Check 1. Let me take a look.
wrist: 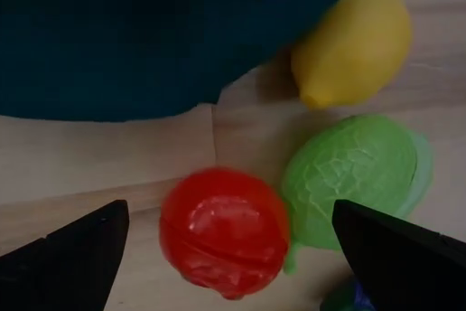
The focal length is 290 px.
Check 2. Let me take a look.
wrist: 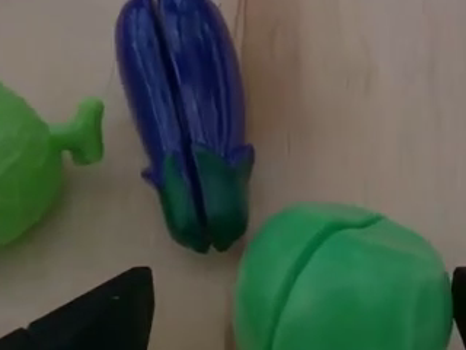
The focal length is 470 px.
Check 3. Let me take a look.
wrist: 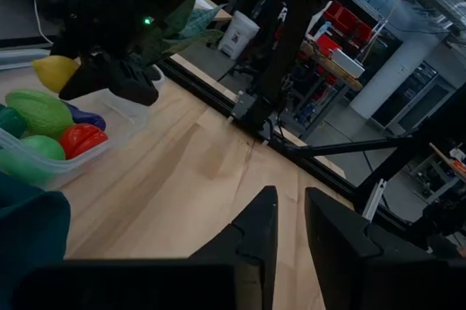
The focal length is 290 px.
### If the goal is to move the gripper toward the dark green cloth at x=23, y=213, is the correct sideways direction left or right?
left

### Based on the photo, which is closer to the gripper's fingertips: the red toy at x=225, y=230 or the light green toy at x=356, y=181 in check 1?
red toy

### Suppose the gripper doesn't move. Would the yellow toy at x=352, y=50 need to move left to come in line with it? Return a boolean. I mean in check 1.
True

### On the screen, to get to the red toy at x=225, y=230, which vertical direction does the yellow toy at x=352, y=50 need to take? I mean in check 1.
down

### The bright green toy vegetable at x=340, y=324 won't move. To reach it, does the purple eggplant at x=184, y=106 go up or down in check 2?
down

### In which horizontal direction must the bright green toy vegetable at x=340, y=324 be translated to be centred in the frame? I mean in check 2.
left

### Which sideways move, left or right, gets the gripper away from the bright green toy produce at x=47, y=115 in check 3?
right

